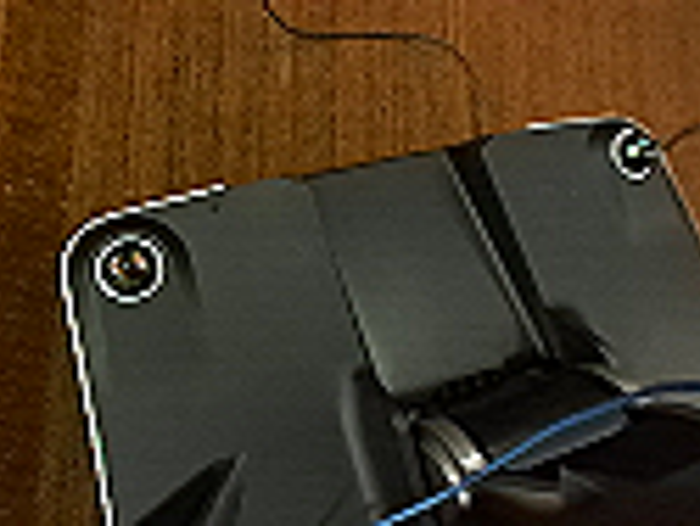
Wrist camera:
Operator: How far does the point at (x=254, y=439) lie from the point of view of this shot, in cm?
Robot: 40
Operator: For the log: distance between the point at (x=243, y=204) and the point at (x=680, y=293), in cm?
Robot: 46
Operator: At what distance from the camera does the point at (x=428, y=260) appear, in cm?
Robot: 52
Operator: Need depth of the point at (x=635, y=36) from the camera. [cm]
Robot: 102
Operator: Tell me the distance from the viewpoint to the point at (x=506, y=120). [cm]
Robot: 90
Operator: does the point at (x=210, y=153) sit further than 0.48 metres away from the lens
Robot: yes
